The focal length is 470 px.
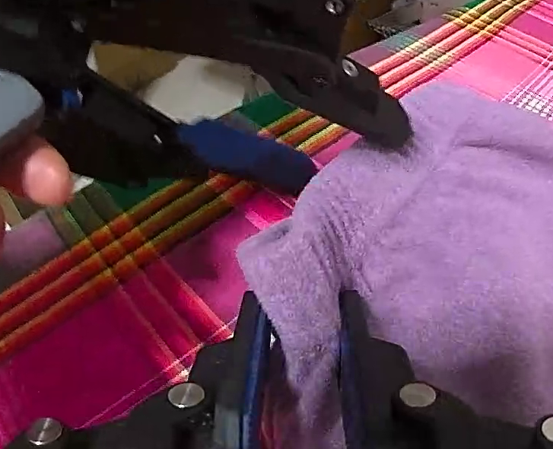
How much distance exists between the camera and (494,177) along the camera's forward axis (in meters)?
0.16

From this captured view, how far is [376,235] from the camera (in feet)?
0.49

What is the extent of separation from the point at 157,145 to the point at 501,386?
13.8 centimetres

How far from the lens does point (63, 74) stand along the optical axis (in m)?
0.10

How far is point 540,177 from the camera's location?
162 mm

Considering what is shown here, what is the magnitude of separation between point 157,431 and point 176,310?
0.09 meters

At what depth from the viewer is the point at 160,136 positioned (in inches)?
6.38

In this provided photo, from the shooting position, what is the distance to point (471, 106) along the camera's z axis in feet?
0.59

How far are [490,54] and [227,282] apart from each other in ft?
0.71

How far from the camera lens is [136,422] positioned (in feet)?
0.24

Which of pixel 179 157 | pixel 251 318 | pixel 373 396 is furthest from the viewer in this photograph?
pixel 179 157

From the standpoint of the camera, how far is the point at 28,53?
9.0 centimetres

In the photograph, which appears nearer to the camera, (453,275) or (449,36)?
(453,275)

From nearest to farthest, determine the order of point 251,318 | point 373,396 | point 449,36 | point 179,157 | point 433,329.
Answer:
point 373,396 < point 251,318 < point 433,329 < point 179,157 < point 449,36

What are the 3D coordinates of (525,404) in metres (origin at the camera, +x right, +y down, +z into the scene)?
(0.068, 0.052, 0.111)

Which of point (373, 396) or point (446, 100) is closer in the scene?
point (373, 396)

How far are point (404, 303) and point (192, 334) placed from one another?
6.9 centimetres

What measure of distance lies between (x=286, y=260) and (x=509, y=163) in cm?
9.9

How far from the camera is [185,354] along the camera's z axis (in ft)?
0.48

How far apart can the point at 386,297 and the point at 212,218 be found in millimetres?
79

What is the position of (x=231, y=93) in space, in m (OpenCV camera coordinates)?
(-0.150, -0.427, 1.485)

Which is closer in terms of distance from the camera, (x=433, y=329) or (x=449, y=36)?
(x=433, y=329)

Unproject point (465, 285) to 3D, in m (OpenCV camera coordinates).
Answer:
(0.059, 0.020, 0.137)
